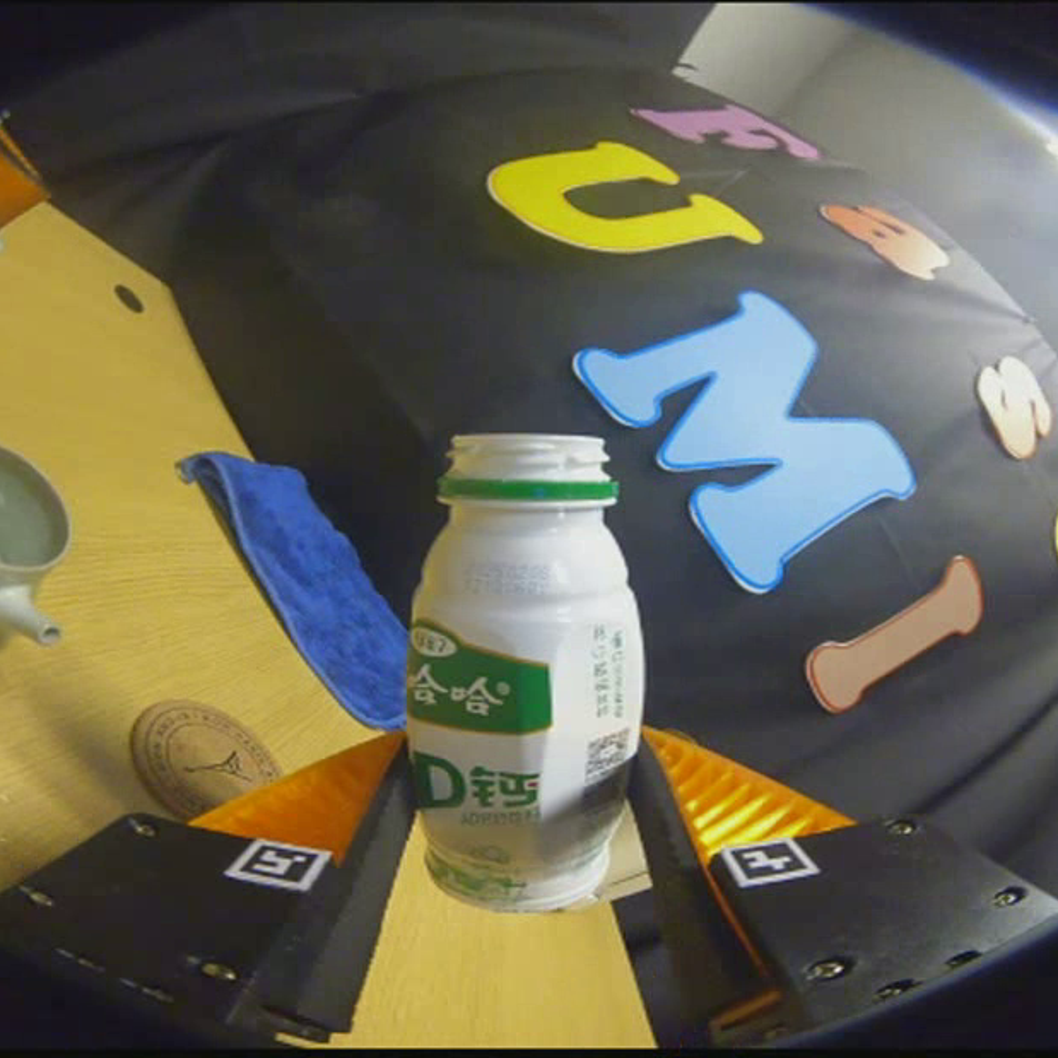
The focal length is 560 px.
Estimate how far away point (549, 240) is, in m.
0.603
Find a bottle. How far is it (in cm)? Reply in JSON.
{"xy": [527, 652], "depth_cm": 11.4}
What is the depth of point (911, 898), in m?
0.053
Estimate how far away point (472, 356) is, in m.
0.613
